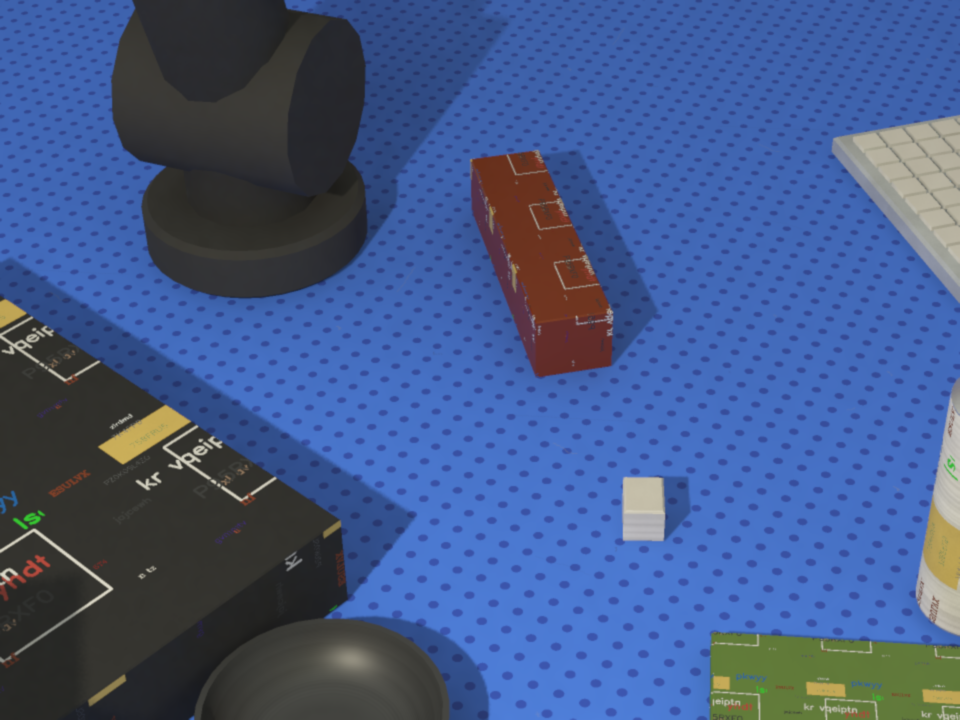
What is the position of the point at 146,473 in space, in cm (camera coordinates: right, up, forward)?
(-16.4, -5.6, 90.2)

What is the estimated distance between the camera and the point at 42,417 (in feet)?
3.08

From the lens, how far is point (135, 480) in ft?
2.95

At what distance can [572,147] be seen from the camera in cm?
123.7

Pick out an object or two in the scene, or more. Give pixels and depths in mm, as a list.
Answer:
- block (643, 509): 925 mm

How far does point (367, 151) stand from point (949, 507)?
536 millimetres

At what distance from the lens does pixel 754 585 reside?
911 millimetres

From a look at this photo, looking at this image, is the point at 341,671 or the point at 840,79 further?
the point at 840,79

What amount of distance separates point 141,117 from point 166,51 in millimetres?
61

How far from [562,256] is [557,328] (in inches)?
2.41

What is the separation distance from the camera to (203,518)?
87.6 centimetres

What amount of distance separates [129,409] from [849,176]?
51.8cm

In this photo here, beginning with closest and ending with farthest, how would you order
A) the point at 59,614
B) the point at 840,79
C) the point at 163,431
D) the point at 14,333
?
1. the point at 59,614
2. the point at 163,431
3. the point at 14,333
4. the point at 840,79

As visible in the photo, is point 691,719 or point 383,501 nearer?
point 691,719

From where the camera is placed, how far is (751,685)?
845 mm

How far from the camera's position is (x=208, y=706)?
0.83m

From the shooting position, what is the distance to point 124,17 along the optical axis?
1.40 meters

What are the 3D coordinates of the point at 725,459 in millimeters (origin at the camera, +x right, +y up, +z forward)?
(132, -54, 986)
